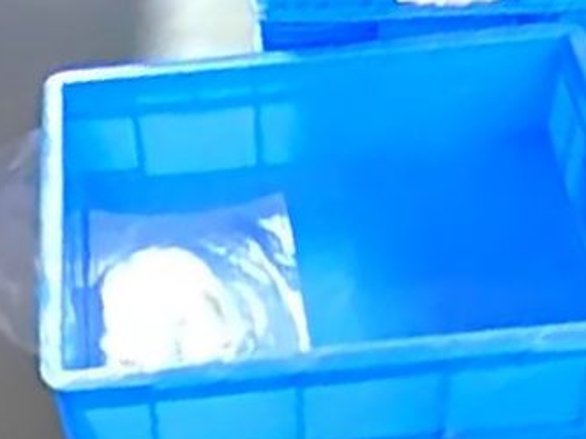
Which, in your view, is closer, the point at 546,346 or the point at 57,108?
the point at 546,346

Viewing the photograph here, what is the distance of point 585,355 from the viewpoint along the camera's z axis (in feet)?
2.87

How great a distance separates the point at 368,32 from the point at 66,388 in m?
0.43

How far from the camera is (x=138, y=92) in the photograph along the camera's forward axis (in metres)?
1.06

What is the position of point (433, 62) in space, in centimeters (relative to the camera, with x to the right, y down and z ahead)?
(11.0, -12.4, 108.8)

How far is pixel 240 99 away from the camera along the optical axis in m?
1.07

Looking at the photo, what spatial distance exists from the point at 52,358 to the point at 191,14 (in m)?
0.71

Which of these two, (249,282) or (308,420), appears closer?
(308,420)

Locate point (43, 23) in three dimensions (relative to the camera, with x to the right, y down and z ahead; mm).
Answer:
(-272, -214, 1482)

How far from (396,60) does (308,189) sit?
0.401 ft

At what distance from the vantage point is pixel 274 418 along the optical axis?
878mm

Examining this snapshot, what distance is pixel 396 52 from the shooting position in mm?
1079

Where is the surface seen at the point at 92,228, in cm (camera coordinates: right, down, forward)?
(-15.3, 0.7, 104.3)

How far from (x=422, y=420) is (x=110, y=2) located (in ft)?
2.54

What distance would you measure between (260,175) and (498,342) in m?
0.31

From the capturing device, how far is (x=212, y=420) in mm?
878

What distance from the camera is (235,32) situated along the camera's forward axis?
1451 millimetres

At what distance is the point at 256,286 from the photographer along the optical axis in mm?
1016

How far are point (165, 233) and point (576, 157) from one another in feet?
1.06

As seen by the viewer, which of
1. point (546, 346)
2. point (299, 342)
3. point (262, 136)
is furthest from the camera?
point (262, 136)

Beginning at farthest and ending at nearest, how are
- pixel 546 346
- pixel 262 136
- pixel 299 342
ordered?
pixel 262 136 → pixel 299 342 → pixel 546 346

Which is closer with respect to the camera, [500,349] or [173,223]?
[500,349]

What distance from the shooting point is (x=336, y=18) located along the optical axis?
43.16 inches
